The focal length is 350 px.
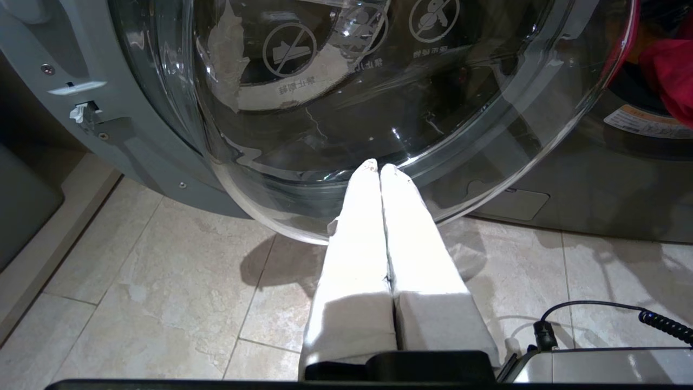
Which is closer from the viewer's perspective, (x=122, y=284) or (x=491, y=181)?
(x=491, y=181)

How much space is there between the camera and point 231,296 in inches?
32.31

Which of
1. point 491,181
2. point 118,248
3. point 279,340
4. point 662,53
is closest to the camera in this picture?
point 491,181

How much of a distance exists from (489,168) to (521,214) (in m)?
0.555

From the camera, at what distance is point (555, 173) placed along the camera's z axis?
680mm

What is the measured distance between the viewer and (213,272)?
2.800ft

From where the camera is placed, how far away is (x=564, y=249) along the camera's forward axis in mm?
827

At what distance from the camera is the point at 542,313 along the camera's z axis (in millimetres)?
752

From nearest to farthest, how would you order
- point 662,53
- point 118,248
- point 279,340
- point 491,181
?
point 491,181 < point 662,53 < point 279,340 < point 118,248

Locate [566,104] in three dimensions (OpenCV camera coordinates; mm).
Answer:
(188, -82, 300)

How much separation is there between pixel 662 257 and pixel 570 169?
383 mm

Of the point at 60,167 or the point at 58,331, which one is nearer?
the point at 58,331

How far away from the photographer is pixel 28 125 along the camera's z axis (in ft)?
3.310

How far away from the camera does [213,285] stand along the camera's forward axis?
0.837 metres

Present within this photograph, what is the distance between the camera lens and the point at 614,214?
75.4 cm

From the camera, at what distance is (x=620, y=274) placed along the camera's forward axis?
78.8 centimetres

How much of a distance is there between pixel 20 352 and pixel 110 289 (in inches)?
8.37

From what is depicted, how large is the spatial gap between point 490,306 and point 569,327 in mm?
161

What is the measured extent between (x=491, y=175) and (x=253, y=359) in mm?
640

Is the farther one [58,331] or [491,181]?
[58,331]

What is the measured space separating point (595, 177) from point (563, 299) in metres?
0.277

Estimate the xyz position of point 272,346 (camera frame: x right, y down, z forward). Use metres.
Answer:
(-0.158, 0.312, 0.756)

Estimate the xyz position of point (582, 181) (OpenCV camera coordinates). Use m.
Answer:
(0.462, -0.038, 0.685)
